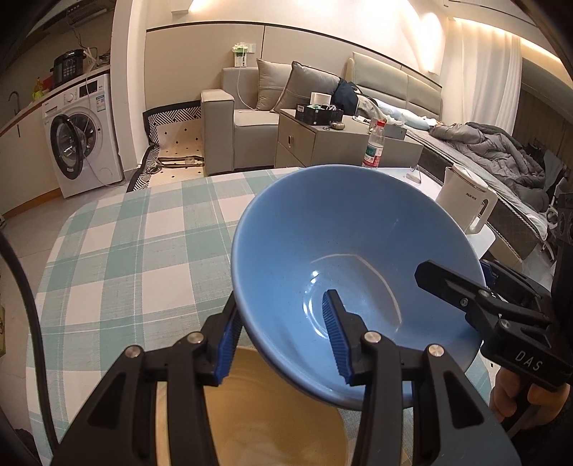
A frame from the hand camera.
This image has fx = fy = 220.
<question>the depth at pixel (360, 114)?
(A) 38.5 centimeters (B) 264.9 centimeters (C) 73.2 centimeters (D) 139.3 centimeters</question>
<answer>(D) 139.3 centimeters</answer>
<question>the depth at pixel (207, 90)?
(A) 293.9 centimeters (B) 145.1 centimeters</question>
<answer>(B) 145.1 centimeters</answer>
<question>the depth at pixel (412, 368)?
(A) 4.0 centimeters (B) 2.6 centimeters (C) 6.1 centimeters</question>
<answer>(C) 6.1 centimeters</answer>
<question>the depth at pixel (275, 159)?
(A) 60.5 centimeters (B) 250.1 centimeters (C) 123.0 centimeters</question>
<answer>(C) 123.0 centimeters</answer>
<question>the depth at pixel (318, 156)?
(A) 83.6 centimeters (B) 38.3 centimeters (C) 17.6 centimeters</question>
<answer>(A) 83.6 centimeters</answer>
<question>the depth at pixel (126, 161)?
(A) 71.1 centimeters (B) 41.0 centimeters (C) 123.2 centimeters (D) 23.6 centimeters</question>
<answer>(C) 123.2 centimeters</answer>
